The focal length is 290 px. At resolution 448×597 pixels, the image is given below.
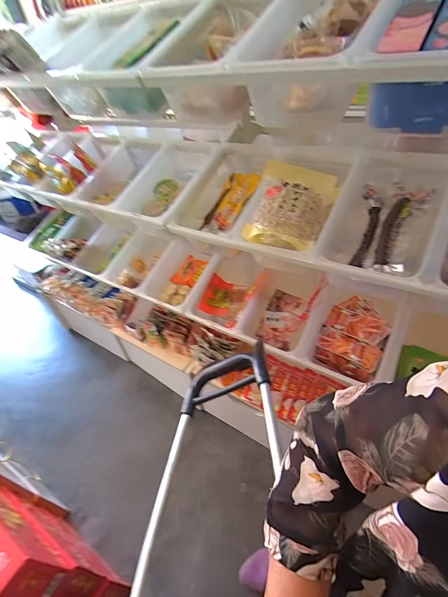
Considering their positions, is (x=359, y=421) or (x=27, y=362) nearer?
(x=359, y=421)

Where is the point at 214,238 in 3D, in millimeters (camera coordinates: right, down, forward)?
(-22, -141, 684)

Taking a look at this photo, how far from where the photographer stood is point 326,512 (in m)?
0.253

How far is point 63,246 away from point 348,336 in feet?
3.813

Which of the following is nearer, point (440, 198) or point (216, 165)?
point (440, 198)

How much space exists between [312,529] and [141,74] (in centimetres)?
74.7

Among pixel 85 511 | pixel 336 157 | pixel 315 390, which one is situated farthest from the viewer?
pixel 85 511

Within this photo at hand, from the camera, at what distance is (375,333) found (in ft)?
2.570

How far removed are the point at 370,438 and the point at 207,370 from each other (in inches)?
16.78

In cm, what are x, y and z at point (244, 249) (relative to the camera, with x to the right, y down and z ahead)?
(4.6, -11.0, 65.1)

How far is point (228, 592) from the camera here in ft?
3.056

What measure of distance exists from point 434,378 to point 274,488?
184 mm

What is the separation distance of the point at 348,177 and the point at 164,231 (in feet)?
1.592

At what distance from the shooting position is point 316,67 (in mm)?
401

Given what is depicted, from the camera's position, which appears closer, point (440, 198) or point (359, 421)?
point (359, 421)

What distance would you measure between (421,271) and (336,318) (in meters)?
0.363

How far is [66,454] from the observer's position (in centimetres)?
124.4

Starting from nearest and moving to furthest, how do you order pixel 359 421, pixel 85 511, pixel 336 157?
pixel 359 421, pixel 336 157, pixel 85 511

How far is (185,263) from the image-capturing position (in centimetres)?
114.2

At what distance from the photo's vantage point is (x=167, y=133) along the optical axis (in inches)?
49.41

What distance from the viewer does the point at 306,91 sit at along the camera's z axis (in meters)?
0.445

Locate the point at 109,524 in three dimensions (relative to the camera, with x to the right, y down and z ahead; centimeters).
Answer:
(-41.2, 81.3, 104.8)

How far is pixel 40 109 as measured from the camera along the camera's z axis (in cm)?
89.6
